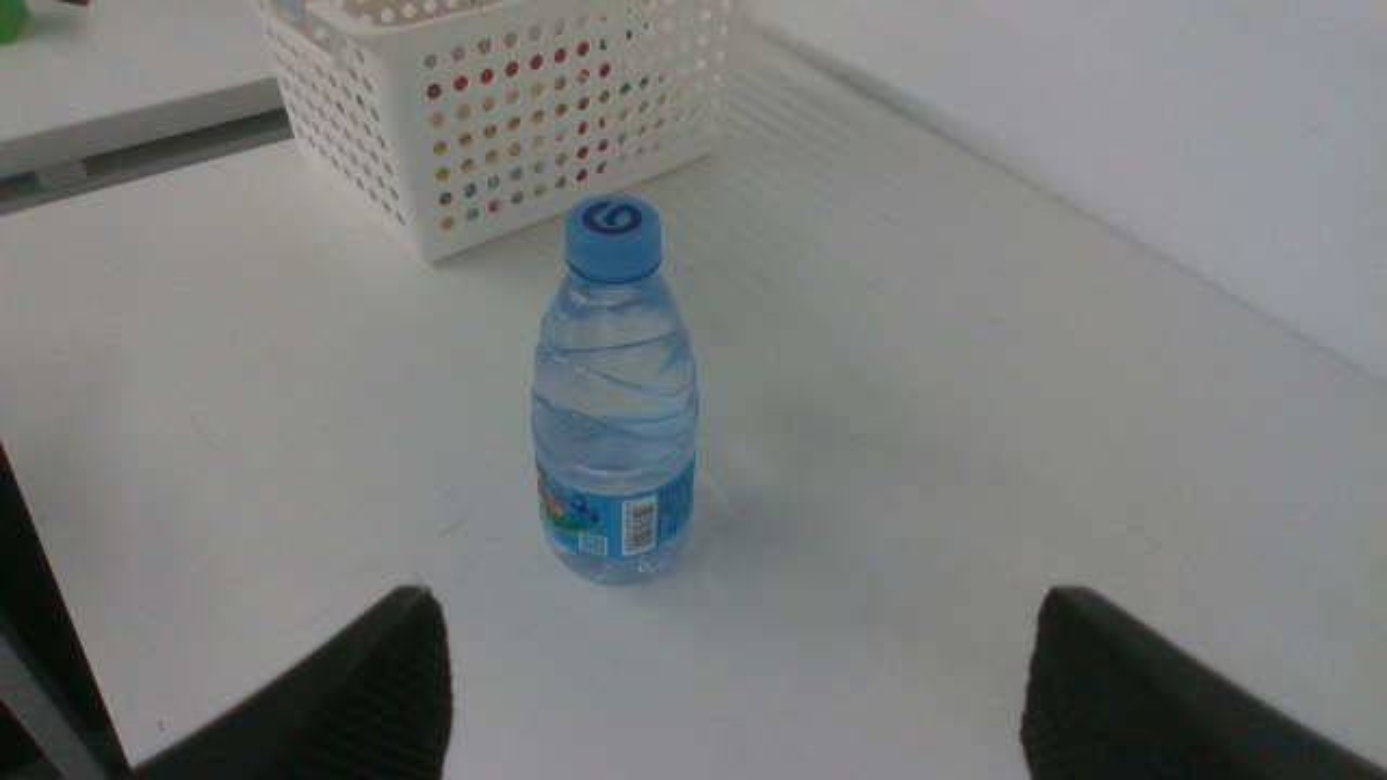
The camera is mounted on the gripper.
**Down or up in the picture: which way must the dustbin go to end up at the bottle?**
down

**From this view, does the bottle appear wider than 3.5 centimeters?**
yes

**How does the bottle compare with the dustbin in distance from the camera? Answer farther or closer.**
closer

